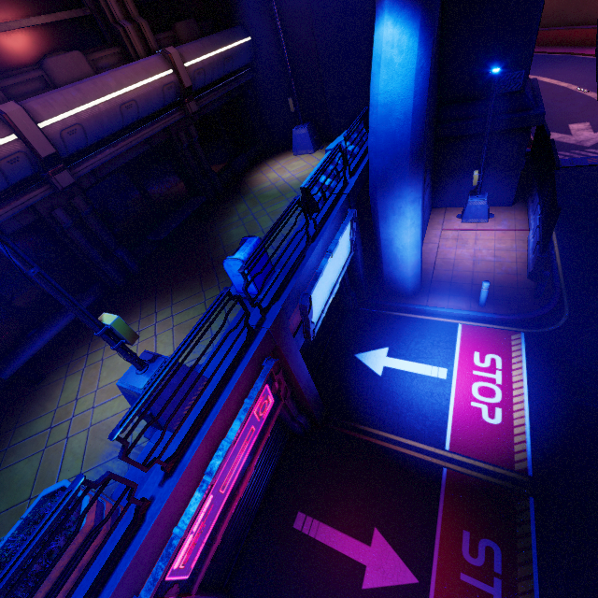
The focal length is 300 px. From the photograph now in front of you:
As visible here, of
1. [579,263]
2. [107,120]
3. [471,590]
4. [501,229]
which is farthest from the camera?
[501,229]

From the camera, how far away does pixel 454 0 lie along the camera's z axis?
33.6 feet

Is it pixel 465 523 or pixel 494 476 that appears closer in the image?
pixel 465 523

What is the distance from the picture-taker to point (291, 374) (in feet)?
23.3

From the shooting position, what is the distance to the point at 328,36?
11273 millimetres

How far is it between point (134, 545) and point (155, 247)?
8.76 meters

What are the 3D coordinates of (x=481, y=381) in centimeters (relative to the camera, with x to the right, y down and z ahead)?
(539, 244, 882)

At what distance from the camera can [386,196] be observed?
29.5 feet

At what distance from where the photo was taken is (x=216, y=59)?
34.4 feet

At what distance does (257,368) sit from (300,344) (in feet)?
7.17

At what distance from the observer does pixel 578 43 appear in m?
27.0

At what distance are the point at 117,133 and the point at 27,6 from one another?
2933 mm

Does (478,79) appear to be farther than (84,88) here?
Yes

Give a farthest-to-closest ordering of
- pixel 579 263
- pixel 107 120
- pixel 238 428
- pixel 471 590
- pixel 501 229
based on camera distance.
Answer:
pixel 501 229, pixel 579 263, pixel 107 120, pixel 471 590, pixel 238 428

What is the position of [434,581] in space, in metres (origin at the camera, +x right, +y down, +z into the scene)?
(2.82, 5.90, 6.24)

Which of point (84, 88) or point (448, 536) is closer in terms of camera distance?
point (448, 536)

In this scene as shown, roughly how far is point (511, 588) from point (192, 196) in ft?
46.2

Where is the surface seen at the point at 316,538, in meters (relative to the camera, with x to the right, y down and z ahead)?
(0.42, 5.82, 7.26)

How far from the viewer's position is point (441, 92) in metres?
12.1

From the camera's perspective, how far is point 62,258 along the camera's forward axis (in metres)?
8.15

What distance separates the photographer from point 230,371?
17.3 feet

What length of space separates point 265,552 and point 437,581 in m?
3.88

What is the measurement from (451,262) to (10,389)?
47.9 feet
